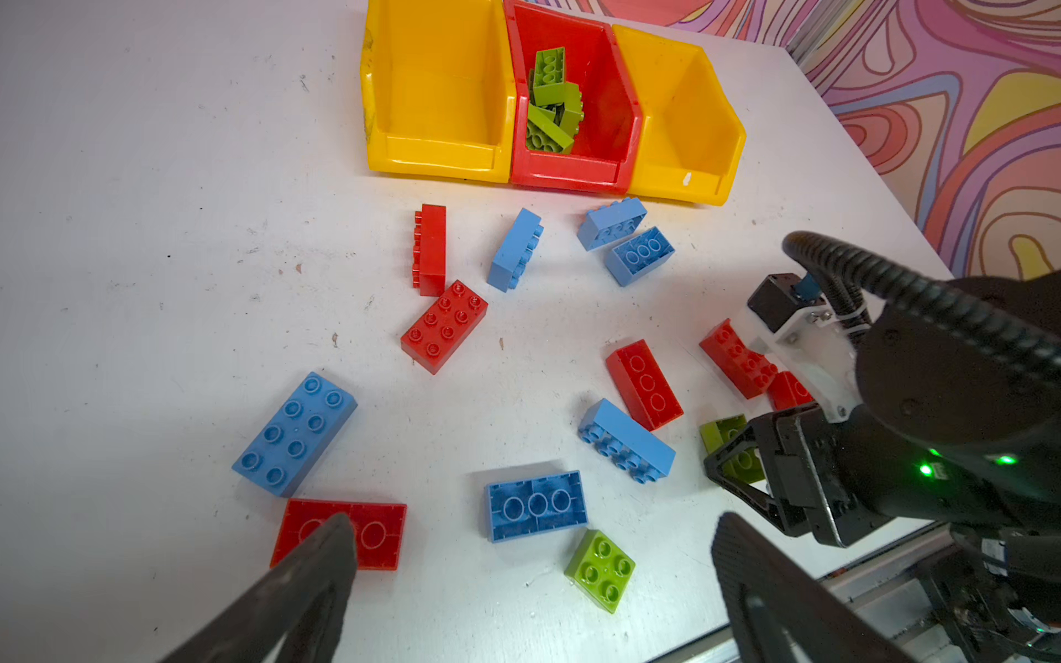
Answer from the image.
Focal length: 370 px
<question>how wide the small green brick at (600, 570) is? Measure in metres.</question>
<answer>0.037 m</answer>
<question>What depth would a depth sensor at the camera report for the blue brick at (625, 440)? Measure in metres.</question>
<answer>0.262 m</answer>
